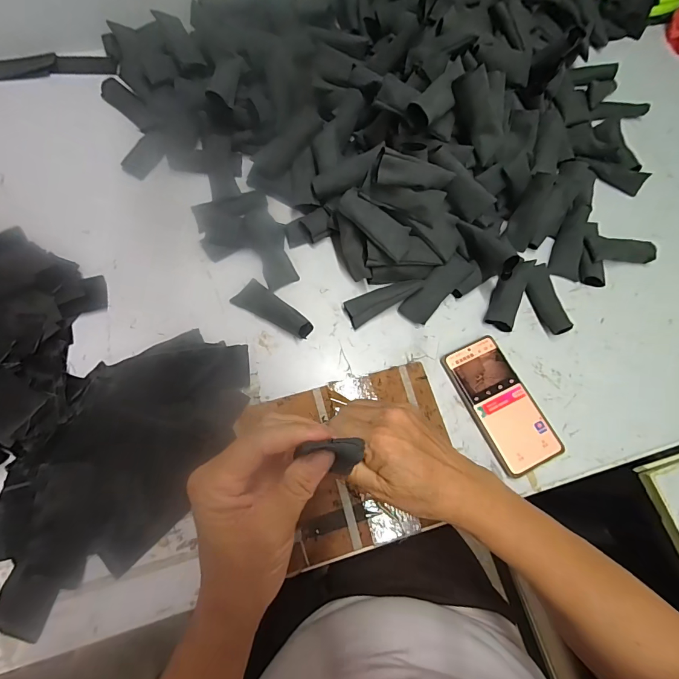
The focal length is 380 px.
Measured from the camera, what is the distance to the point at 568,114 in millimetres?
618

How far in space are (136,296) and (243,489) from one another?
0.390 meters

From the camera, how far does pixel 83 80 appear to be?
61.9cm

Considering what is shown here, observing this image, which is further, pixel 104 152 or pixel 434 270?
pixel 104 152

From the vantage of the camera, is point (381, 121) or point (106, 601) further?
point (381, 121)

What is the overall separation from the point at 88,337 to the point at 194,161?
29.5cm

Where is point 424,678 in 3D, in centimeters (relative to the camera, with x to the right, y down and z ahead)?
(6.6, 26.5, 29.4)

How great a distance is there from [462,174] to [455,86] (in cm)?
9.9

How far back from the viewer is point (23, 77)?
0.622 m

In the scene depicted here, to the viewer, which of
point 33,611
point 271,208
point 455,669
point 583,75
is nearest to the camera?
point 455,669

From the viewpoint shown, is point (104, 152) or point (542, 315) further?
point (104, 152)

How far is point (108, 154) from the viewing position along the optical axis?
0.564m

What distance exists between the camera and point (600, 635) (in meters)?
0.242

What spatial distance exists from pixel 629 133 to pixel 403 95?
0.478 m

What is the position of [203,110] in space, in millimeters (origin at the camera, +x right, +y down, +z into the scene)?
(-194, -327, 536)

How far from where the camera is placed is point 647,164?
0.604 metres

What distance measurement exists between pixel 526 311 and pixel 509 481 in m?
0.221

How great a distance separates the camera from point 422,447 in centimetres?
25.8

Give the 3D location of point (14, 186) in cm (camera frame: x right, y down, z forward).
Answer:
(-47.4, -22.4, 54.9)

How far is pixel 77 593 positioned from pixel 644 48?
119.3 centimetres

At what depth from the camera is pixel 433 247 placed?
0.483m

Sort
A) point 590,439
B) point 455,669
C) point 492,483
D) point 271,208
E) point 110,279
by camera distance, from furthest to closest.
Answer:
point 271,208 → point 110,279 → point 590,439 → point 455,669 → point 492,483

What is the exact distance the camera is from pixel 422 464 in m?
0.251
